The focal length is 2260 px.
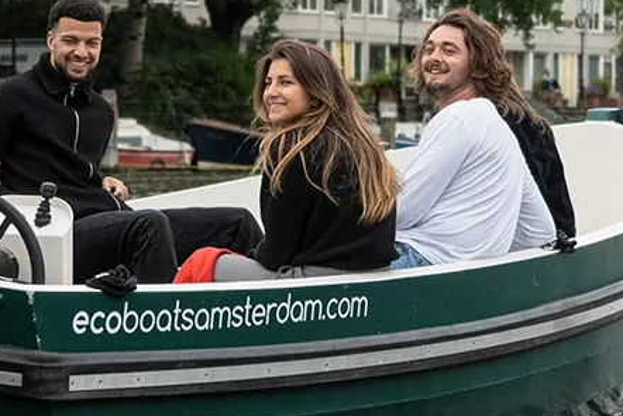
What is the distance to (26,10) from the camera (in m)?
56.0

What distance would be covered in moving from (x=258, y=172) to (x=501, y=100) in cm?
148

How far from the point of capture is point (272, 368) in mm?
9371

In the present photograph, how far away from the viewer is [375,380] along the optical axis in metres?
9.95

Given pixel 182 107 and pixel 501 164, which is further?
pixel 182 107

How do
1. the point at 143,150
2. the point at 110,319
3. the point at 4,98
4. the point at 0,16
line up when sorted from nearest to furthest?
the point at 110,319 < the point at 4,98 < the point at 143,150 < the point at 0,16

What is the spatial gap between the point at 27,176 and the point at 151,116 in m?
39.1

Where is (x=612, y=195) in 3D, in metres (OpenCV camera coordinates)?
(2.15, -0.09, 16.16)

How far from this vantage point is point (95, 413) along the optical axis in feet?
29.3

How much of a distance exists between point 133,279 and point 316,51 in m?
1.48

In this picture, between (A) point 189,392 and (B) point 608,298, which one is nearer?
(A) point 189,392

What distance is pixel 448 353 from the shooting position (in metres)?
10.3

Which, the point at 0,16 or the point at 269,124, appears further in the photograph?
the point at 0,16

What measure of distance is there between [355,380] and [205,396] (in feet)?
2.87

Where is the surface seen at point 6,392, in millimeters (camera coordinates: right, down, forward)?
(-1168, 706, 8682)

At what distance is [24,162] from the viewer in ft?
34.5

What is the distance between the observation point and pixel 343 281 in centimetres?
951

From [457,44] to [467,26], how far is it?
8.6 inches

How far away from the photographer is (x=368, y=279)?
9.61m

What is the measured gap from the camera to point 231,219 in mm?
11300

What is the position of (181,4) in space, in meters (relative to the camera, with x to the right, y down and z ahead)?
(-4.10, -6.38, 70.85)

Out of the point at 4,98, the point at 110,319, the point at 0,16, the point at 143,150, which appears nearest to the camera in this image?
the point at 110,319

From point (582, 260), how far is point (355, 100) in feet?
6.54
